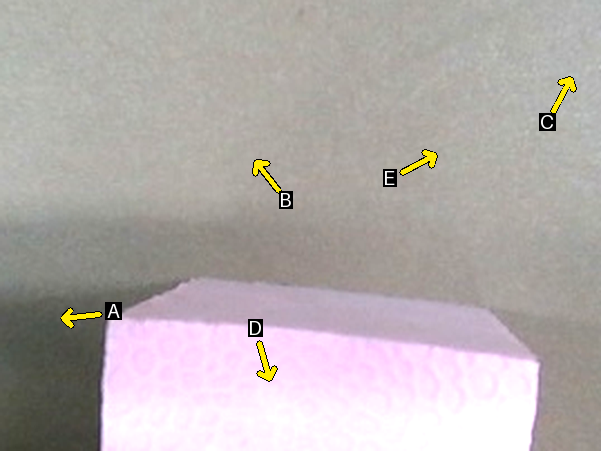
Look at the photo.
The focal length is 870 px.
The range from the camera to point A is 0.186 meters.
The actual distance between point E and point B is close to 0.037 meters.
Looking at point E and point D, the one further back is point E.
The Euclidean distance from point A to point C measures 0.116 meters.
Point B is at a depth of 0.180 meters.
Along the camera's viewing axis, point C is 0.174 meters out.
